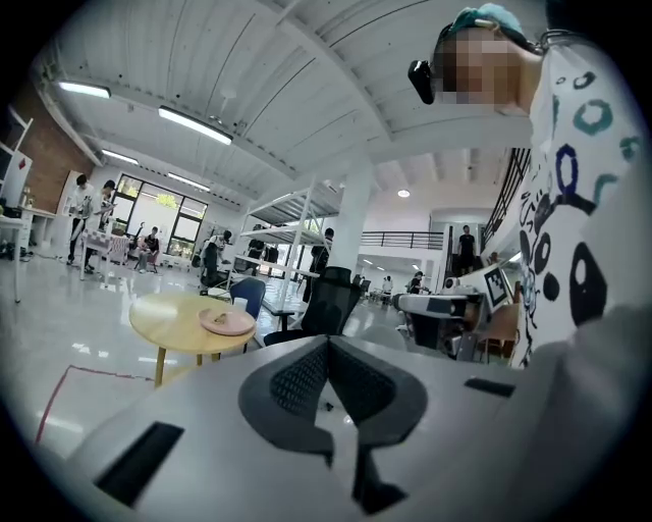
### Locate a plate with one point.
(226, 322)

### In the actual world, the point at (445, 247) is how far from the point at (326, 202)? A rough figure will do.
Best guess: 9 feet.

